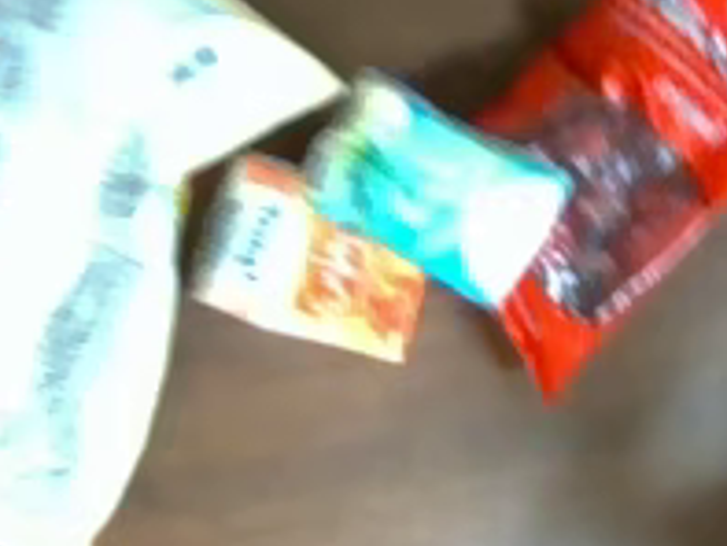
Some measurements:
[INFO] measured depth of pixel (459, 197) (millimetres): 382
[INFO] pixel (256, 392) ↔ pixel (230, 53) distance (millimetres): 129
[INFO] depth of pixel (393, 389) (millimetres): 450
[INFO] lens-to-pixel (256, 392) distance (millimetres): 434
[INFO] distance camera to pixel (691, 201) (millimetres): 442
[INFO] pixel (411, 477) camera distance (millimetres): 455
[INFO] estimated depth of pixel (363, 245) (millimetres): 412
